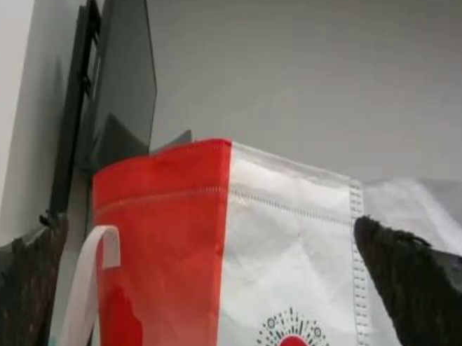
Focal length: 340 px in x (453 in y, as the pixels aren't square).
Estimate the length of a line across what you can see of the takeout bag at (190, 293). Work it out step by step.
Physical size ≈ 19.9 cm
Opposite edges: (71, 293), (366, 293)
Apparent size = 366 - 71 = 295 px
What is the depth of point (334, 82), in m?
2.387
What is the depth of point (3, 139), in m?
0.874
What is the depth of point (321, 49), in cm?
239.0
